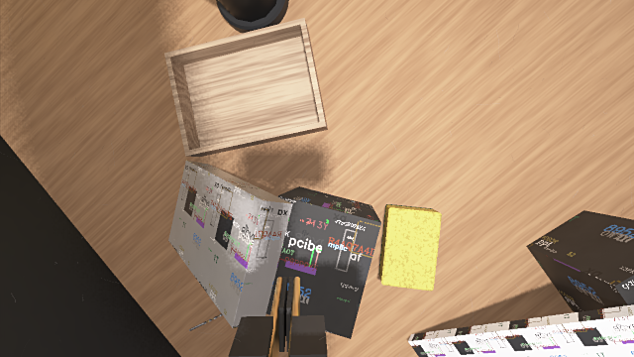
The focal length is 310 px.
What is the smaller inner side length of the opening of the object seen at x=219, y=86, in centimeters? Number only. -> 11.4
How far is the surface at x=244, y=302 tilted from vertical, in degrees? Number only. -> 46
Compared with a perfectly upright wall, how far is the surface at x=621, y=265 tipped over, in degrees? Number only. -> 0
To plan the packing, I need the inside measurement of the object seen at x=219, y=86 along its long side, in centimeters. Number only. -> 16.3
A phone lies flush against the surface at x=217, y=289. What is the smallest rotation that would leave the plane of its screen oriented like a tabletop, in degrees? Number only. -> 44
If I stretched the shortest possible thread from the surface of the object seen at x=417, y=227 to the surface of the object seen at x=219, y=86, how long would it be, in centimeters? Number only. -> 12.0
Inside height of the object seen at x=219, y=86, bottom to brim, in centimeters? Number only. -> 3.1
